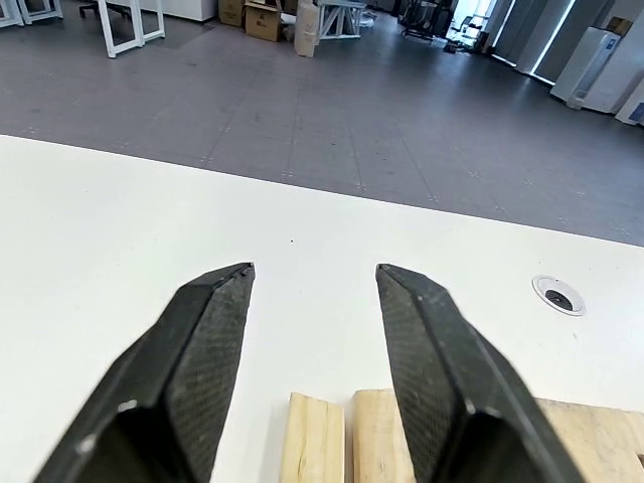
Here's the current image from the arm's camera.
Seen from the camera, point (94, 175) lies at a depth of 13.6 in.
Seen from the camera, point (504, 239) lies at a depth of 16.4 in.
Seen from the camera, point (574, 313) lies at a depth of 13.3 in.
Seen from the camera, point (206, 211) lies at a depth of 13.4 in.
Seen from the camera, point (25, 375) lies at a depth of 7.5 in.
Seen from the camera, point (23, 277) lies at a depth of 9.5 in.
